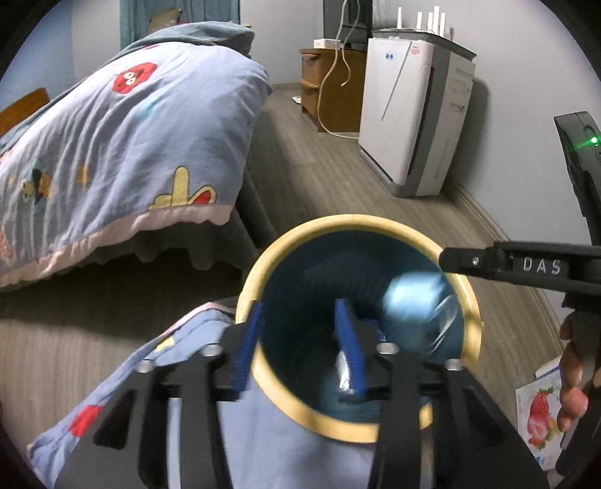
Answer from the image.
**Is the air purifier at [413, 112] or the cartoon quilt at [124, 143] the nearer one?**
cartoon quilt

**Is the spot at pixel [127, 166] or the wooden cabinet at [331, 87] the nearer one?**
spot at pixel [127, 166]

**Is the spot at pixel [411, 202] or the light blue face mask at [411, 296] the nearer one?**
light blue face mask at [411, 296]

